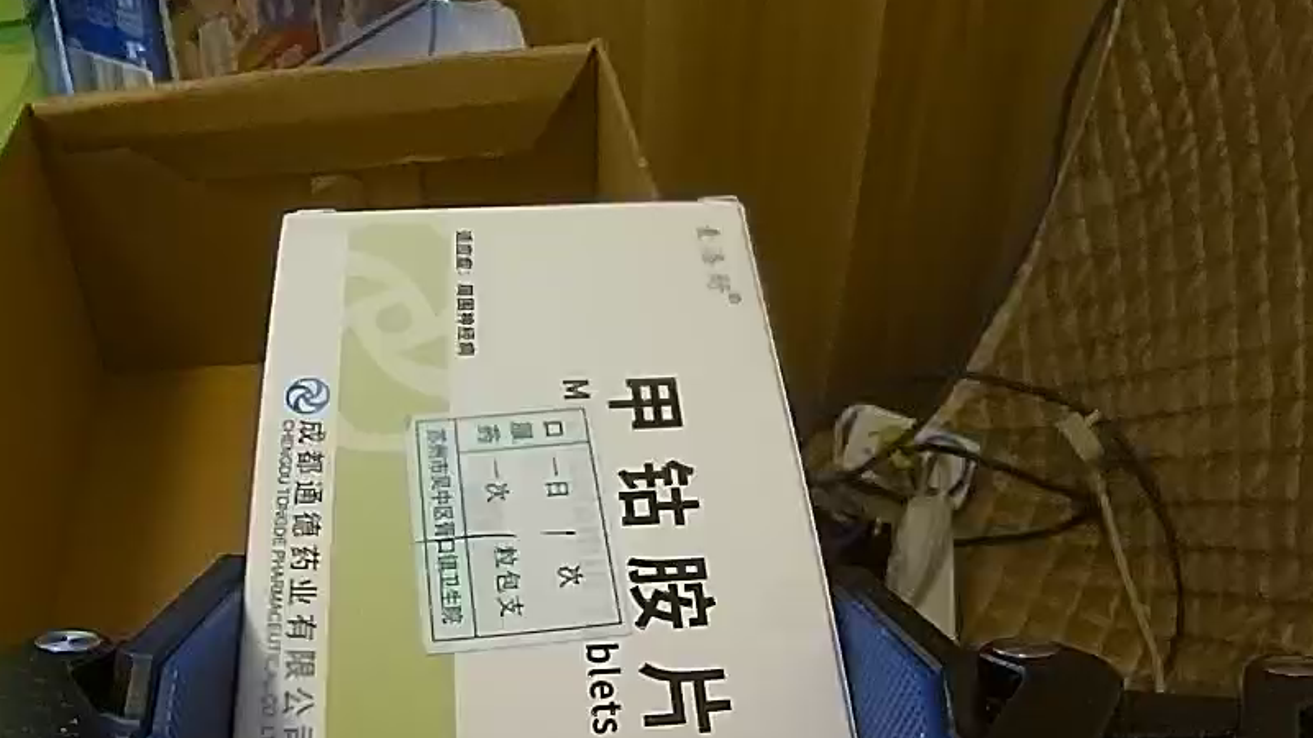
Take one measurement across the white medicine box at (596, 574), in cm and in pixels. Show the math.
Real size ~ 6.4 cm
Opposite edges: (248, 567), (824, 580)
Size in pixels = sqrt((824 - 248)**2 + (580 - 567)**2) = 576 px
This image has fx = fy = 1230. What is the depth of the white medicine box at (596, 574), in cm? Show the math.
Distance = focal length * real size / size in pixels = 1230 * 6.4 / 576 = 13.7 cm
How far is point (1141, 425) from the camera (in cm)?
72.5
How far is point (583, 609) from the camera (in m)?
0.13
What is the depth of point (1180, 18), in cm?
66.8
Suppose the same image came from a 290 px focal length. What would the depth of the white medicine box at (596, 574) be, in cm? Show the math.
Distance = focal length * real size / size in pixels = 290 * 6.4 / 576 = 3.2 cm
